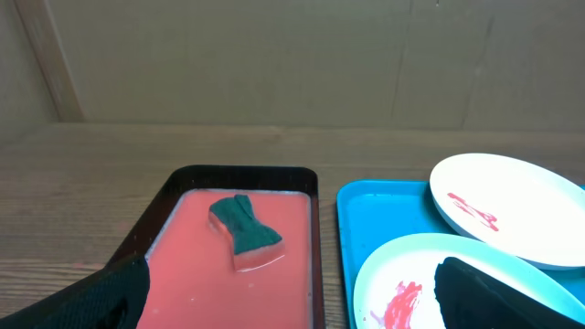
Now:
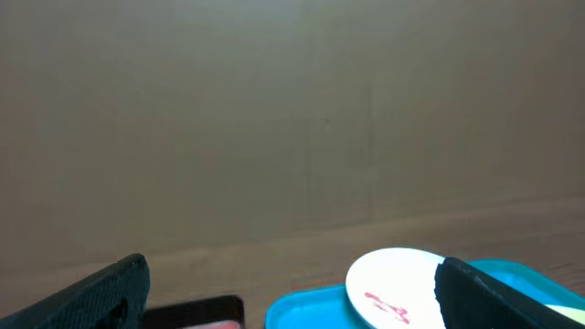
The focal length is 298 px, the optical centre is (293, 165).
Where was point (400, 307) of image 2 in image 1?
[488, 214]
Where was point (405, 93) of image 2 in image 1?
out of view
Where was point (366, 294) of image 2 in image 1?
[449, 194]
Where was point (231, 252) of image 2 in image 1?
[304, 134]
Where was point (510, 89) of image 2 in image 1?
out of view
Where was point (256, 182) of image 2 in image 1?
[340, 62]
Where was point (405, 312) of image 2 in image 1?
[494, 219]
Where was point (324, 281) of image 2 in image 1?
[401, 174]
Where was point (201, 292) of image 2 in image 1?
[273, 164]
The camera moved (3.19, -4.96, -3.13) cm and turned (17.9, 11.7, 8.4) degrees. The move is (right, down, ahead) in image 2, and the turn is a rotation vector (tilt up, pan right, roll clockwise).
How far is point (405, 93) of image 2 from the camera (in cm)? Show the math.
In image 1: out of view, so can't triangulate
Depth ≈ 65.6 cm
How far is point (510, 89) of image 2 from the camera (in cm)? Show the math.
In image 1: out of view, so can't triangulate
Depth ≈ 69.9 cm
